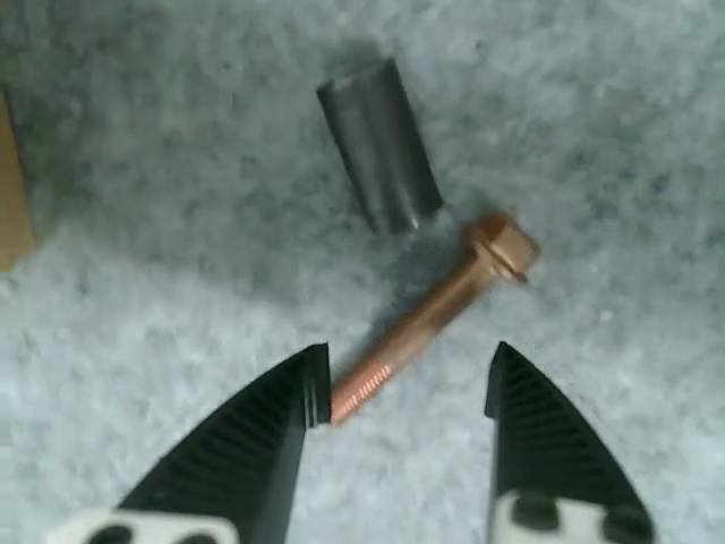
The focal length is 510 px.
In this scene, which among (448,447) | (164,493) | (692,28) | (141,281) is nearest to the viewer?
(164,493)

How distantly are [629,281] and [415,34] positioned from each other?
0.084 metres

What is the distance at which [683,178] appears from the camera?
0.414 ft

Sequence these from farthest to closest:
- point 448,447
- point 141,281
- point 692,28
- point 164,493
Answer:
point 448,447 > point 141,281 > point 692,28 > point 164,493

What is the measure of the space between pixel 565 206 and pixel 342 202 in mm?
56

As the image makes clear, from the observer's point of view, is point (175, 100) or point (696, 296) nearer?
point (175, 100)

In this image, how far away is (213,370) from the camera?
5.78 inches

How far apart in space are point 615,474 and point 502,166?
0.234ft

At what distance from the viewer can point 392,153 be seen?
0.352ft

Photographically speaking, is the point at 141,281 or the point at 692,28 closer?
the point at 692,28

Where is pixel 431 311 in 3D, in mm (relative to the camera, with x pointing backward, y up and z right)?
(-132, -10, 18)

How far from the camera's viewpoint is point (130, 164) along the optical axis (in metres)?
0.124

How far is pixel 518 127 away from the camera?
121mm

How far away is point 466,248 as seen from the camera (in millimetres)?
133

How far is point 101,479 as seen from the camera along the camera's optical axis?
0.533 ft

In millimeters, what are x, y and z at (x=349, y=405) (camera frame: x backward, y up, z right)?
(-141, -36, -3)

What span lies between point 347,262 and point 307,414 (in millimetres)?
41

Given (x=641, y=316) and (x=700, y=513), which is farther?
(x=700, y=513)

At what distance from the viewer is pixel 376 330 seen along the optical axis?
14.2 centimetres

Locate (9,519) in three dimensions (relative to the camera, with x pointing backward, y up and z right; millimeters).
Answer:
(-169, -83, -117)

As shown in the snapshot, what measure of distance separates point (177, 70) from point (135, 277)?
0.054 meters

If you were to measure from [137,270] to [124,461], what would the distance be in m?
0.066

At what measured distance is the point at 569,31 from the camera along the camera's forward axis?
113 mm
